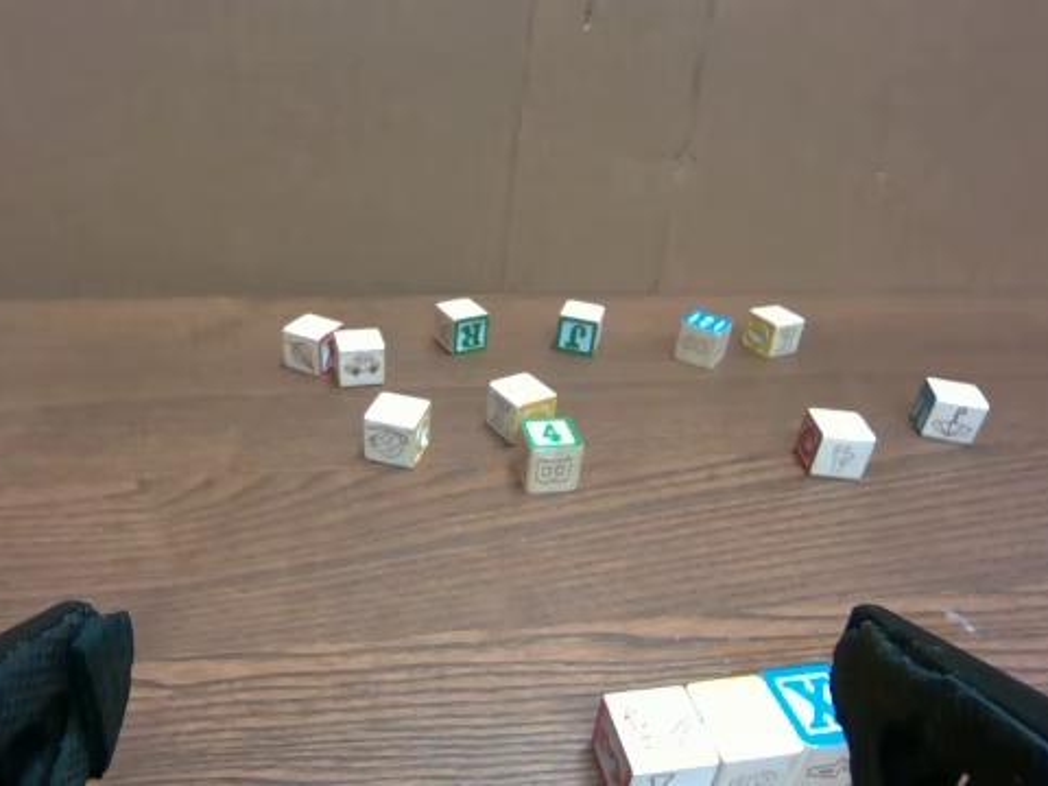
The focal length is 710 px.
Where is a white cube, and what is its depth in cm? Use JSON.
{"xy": [837, 439], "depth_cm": 40.6}
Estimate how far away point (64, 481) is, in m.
0.378
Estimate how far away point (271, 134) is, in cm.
55.8
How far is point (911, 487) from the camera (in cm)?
41.7
